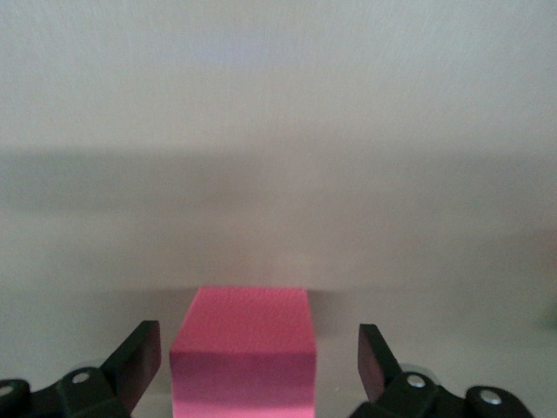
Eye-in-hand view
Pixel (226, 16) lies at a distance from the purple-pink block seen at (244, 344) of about 5 in.
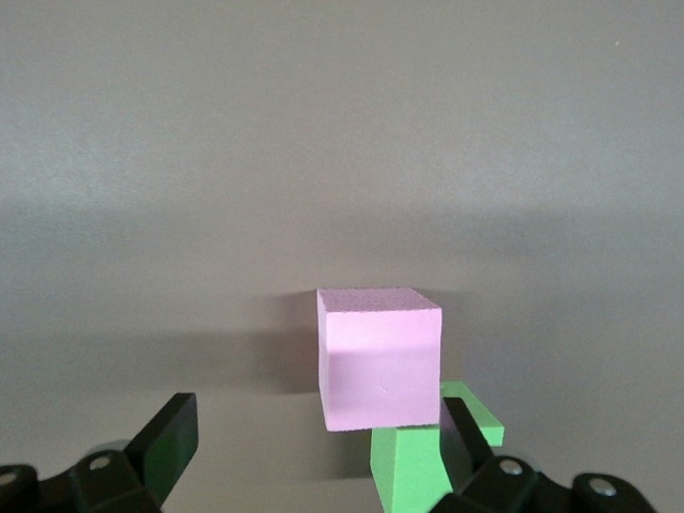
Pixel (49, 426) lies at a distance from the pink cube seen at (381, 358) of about 8 in.
